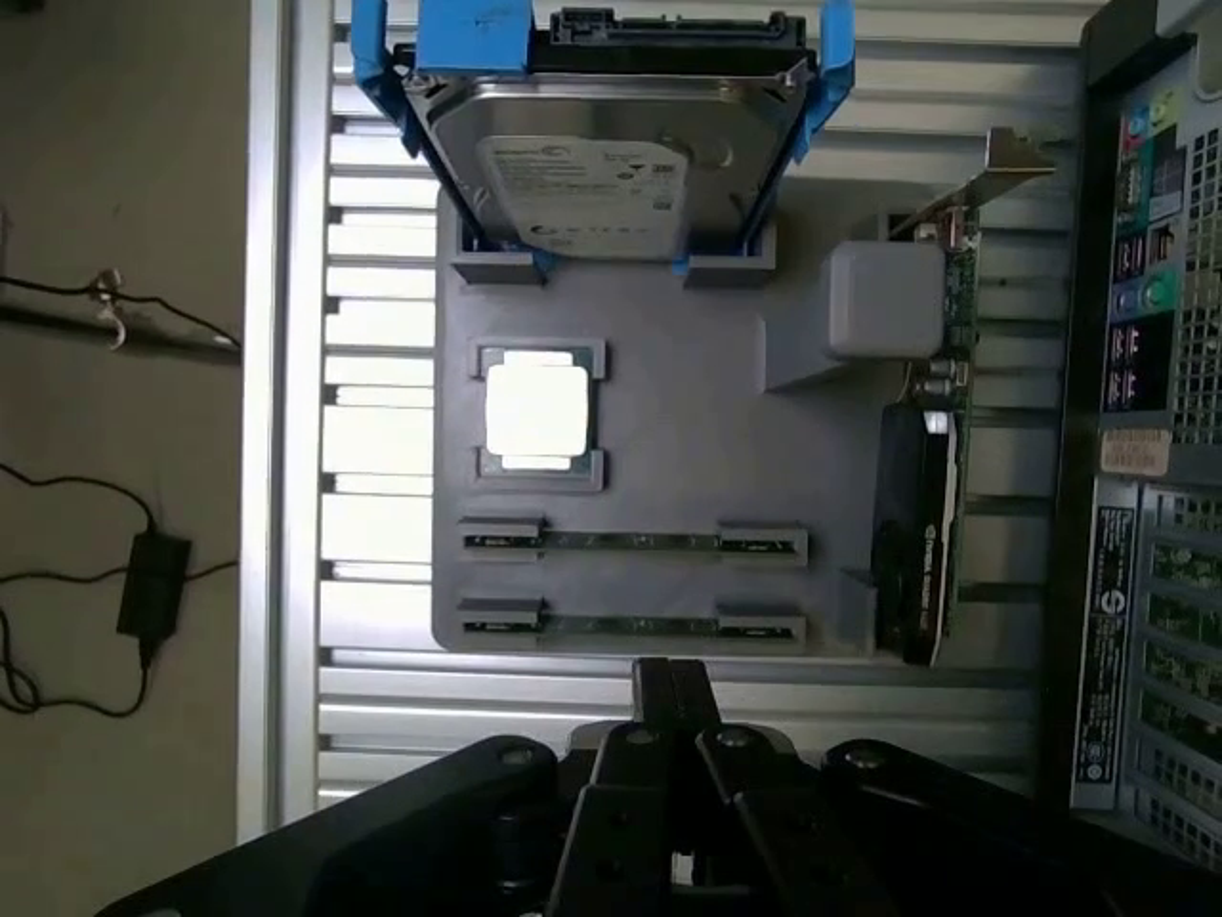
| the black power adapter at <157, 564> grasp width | 88 mm |
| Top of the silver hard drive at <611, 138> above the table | 157 mm |
